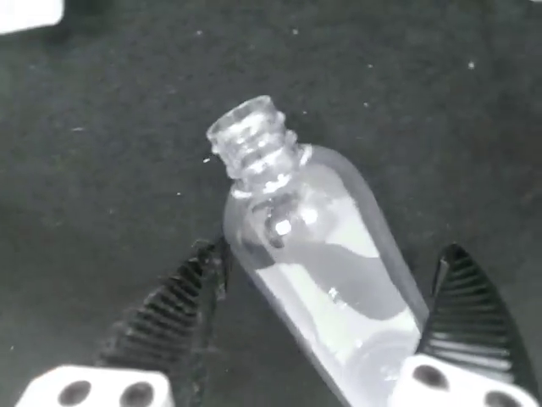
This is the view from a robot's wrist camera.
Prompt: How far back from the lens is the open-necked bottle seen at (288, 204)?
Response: 11.1 centimeters

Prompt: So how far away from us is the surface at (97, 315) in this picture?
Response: 14.6 centimeters

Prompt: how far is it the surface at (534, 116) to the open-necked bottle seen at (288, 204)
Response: 8.2 centimeters

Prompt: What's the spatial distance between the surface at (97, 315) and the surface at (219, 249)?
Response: 6.3 centimeters

